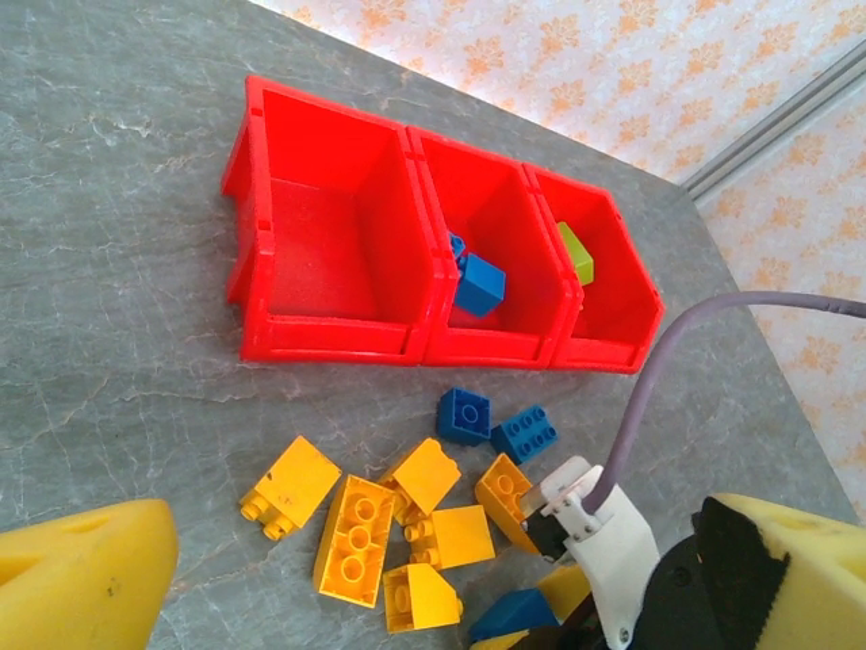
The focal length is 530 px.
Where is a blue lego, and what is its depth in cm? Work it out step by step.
Position in the image: (528, 434)
Edge pixels: (512, 417), (533, 455)
Size in pixels = sqrt((533 - 512)^2 + (455 - 417)^2) = 43 px
True size: about 3.1 cm
Depth = focal length * true size / size in pixels = 530 * 3.1 / 43 = 38.2 cm
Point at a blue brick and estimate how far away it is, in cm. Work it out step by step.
Position in the image: (521, 610)
Edge pixels: (478, 620), (549, 605)
Size in pixels = sqrt((549 - 478)^2 + (620 - 605)^2) = 73 px
True size: about 4.3 cm
Depth = focal length * true size / size in pixels = 530 * 4.3 / 73 = 31.2 cm
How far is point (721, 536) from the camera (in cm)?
8.5
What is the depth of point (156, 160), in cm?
36.9
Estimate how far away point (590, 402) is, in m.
0.485
